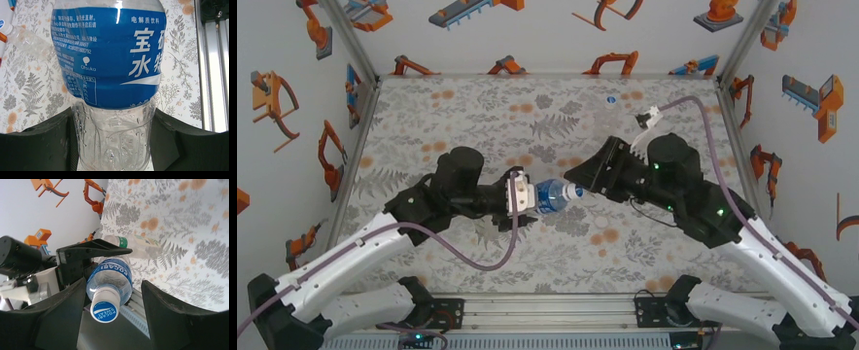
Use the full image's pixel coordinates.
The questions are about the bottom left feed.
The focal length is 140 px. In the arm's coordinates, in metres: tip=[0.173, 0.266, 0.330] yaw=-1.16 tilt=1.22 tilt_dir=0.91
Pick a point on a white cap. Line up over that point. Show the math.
White cap: at (104, 309)
Going straight down, the gripper lands at: (218, 280)
Offset right in the image: about -0.003 m
Offset up in the image: about -0.029 m
Image right, in the arm's axes = (cos(yaw), sin(yaw)) = (cos(-1.16), sin(-1.16)) = (0.399, -0.917)
Image up, in the arm's axes = (-sin(yaw), cos(yaw)) = (0.917, 0.399)
Move = offset right * image right + offset up * image up = -0.003 * (0.399, -0.917) + (-0.029) * (0.917, 0.399) = (-0.028, -0.009) m
Goal = tip + move = (0.173, 0.266) + (-0.028, -0.009) = (0.145, 0.257) m
Length of the move = sqrt((-0.028)^2 + (-0.009)^2) = 0.029 m
Lined up already (within 0.02 m)? 0.029 >= 0.02, so no
